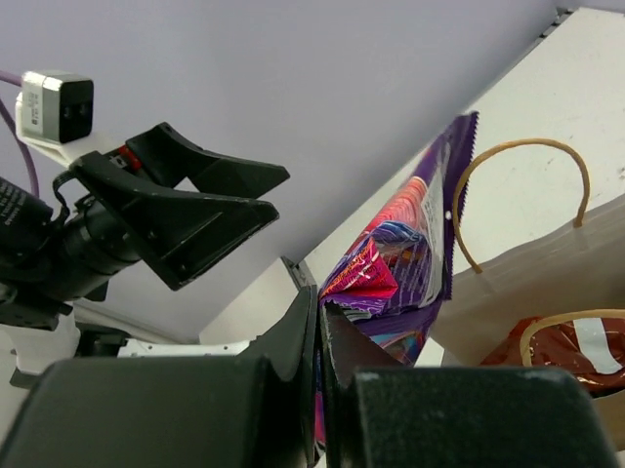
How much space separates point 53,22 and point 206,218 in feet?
1.411

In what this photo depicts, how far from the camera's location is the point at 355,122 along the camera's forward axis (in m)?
0.723

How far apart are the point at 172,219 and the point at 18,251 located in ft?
0.415

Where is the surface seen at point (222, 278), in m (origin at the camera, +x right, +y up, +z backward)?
(-0.211, -0.082, -0.827)

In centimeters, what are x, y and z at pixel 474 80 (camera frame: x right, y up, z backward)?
(31.1, 32.3, -77.0)

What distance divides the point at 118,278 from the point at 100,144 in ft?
1.733

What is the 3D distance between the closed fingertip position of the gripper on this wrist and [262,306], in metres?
0.677

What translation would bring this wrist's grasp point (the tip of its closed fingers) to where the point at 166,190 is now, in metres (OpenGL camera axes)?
(-0.094, 0.049, -0.088)

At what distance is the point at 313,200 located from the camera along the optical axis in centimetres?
78.7

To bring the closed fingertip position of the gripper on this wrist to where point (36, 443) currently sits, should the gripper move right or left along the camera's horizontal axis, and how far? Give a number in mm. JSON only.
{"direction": "left", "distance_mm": 21}

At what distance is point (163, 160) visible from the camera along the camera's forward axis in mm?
322

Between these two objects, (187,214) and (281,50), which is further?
(281,50)

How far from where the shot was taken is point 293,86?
0.638 m

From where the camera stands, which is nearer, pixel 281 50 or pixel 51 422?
pixel 51 422

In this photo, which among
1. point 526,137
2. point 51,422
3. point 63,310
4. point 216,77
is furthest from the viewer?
point 526,137

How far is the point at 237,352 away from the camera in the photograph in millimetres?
533

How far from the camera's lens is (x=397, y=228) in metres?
0.148

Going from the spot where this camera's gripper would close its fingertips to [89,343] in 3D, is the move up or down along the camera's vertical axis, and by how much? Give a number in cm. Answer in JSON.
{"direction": "down", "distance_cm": 12.7}

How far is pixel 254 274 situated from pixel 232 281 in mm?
49

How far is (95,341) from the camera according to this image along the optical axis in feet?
1.754

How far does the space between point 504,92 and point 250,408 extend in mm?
810

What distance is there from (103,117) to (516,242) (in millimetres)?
626

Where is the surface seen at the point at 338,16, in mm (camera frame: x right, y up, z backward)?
(28, 354, -601)

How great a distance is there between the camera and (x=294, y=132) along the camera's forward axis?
68.6cm

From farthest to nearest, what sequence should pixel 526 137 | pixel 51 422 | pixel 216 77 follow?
pixel 526 137 > pixel 216 77 > pixel 51 422

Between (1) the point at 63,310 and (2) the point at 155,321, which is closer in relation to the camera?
(1) the point at 63,310

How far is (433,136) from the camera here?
80.8 centimetres
